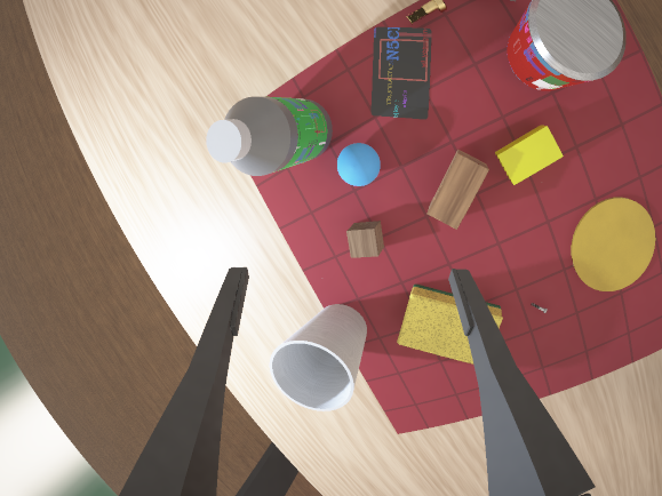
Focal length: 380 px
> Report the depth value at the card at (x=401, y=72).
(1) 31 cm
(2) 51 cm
1
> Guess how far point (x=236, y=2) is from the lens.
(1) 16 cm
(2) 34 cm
2
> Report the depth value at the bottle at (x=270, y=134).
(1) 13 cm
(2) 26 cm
2
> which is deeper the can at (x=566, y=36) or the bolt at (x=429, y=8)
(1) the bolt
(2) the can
1
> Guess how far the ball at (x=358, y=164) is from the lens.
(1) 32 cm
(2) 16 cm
1
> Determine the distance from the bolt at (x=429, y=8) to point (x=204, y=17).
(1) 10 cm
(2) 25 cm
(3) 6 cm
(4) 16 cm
2
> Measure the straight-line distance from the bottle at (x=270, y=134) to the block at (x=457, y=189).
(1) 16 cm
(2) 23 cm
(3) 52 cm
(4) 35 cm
1
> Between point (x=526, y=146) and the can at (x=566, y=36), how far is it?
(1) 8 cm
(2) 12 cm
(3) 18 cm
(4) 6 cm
2
